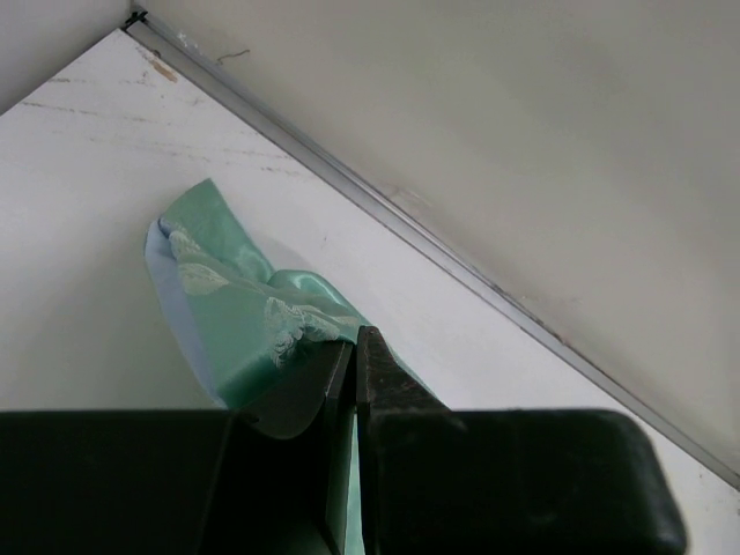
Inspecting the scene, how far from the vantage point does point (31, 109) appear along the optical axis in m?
0.398

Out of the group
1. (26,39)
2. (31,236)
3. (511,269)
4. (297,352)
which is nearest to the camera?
(297,352)

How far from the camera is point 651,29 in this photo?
0.317 meters

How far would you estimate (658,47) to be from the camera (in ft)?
1.063

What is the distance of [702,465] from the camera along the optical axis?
27.83 inches

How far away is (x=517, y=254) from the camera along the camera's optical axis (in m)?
0.554

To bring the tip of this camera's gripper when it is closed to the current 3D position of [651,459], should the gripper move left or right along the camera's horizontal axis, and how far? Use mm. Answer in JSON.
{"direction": "right", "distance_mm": 26}

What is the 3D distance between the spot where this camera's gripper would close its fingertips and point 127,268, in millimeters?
324

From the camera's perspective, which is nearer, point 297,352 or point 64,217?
point 297,352

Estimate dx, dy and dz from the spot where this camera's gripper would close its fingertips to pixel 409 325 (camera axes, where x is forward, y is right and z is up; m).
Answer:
(0.368, 0.048, -0.031)

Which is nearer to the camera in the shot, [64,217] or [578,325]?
[64,217]

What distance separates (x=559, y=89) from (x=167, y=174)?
0.365m

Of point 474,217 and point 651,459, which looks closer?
point 651,459

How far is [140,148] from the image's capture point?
0.432 metres

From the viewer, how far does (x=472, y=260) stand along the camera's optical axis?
1.942 ft

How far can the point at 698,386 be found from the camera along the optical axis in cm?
62.2

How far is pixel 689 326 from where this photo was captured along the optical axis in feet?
1.755

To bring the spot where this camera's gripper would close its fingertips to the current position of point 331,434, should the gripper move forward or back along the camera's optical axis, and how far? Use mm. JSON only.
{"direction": "back", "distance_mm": 67}

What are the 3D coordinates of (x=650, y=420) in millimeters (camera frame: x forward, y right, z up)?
(679, 420, -206)

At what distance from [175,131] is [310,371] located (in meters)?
0.436

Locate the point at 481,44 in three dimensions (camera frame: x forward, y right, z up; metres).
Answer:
(0.371, 0.089, 0.198)

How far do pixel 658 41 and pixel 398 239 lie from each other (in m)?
0.312

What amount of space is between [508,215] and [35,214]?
0.455 metres

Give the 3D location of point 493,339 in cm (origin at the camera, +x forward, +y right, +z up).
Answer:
(57.4, 15.2, -7.0)

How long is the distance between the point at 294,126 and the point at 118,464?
1.749ft

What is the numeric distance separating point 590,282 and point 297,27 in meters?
0.427

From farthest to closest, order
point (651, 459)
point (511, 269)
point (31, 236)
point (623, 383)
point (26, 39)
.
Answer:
point (623, 383)
point (511, 269)
point (26, 39)
point (31, 236)
point (651, 459)
